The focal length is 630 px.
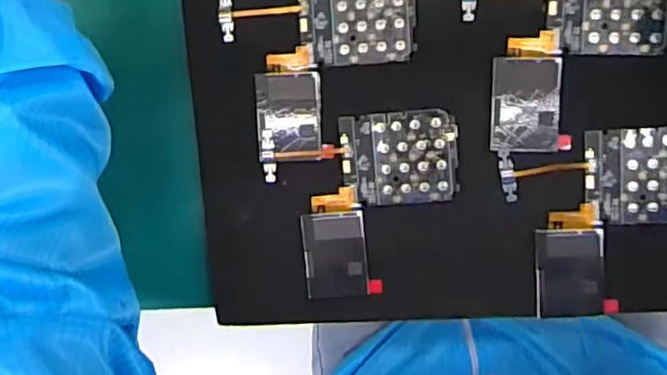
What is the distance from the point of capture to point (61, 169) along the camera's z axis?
363mm

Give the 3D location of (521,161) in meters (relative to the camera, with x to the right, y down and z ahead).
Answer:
(0.126, -0.017, 0.423)

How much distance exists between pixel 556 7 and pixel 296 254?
24.0 cm

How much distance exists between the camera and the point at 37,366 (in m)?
0.291

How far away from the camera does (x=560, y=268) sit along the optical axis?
1.404 feet

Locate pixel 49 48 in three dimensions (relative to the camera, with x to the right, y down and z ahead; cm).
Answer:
(-15.0, -7.3, 33.3)

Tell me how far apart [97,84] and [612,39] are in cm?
32.3

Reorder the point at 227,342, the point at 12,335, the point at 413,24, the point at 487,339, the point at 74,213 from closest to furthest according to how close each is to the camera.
the point at 12,335, the point at 74,213, the point at 413,24, the point at 487,339, the point at 227,342

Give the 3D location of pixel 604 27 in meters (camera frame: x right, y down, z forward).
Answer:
(0.175, -0.103, 0.406)

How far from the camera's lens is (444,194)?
42.9 centimetres

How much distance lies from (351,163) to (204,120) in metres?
0.109

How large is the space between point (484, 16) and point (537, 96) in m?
0.063

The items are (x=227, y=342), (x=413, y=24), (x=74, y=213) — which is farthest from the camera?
(x=227, y=342)

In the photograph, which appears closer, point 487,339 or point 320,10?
point 320,10

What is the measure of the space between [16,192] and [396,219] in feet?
0.779

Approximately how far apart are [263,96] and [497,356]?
274mm

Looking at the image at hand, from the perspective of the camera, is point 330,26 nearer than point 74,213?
No

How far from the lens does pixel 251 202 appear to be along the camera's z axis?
44.6cm

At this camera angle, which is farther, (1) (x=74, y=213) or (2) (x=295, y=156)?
(2) (x=295, y=156)

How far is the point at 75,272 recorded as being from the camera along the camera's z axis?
1.245 ft

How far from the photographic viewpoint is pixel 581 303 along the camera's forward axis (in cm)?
42.8

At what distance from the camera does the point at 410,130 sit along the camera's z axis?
428 millimetres

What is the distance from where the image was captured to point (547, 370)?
18.83 inches
